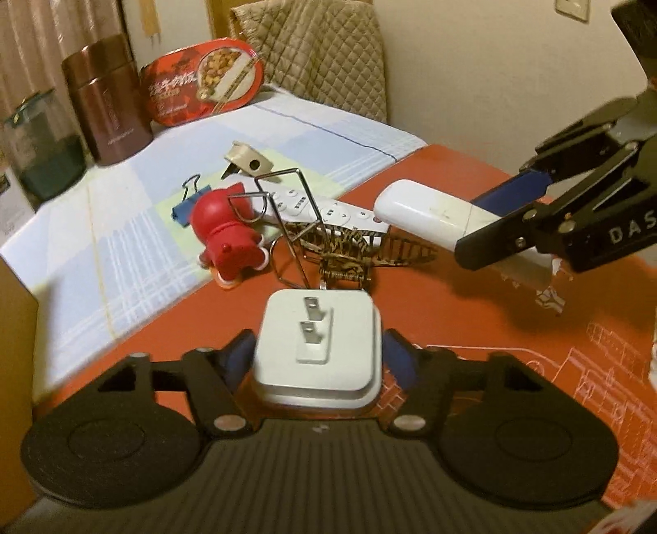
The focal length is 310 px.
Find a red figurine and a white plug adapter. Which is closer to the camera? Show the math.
Red figurine: pixel (233, 247), depth ≈ 18.6 cm
White plug adapter: pixel (318, 349), depth ≈ 13.1 cm
Compare the depths: 13.1 < 18.6
Closer to the camera: white plug adapter
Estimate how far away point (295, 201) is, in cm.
23.4
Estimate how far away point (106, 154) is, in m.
0.355
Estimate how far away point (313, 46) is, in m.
0.554
